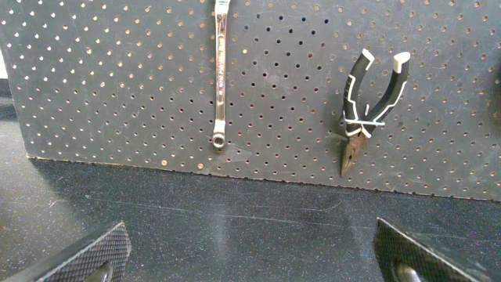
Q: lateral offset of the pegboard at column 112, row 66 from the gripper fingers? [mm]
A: left by 185 millimeters
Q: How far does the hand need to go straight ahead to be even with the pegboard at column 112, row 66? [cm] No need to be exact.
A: 25 centimeters
